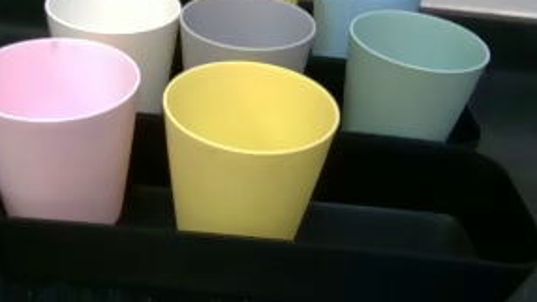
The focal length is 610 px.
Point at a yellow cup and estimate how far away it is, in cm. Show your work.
Location: (250, 113)
Endpoints: (240, 233), (255, 63)
Size in pixels = sqrt((255 - 240)^2 + (233 - 63)^2) = 171 px
True size: about 8.0 cm
Depth = focal length * true size / size in pixels = 610 * 8.0 / 171 = 28.5 cm
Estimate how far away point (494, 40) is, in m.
0.487
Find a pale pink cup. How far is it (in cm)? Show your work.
Location: (49, 87)
Endpoints: (41, 216), (56, 38)
Size in pixels = sqrt((56 - 41)^2 + (216 - 38)^2) = 179 px
True size: about 8.6 cm
Depth = focal length * true size / size in pixels = 610 * 8.6 / 179 = 29.3 cm
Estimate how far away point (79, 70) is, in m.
0.299
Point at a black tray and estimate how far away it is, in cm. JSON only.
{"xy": [383, 209], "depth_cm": 34.6}
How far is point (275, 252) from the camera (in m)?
0.258
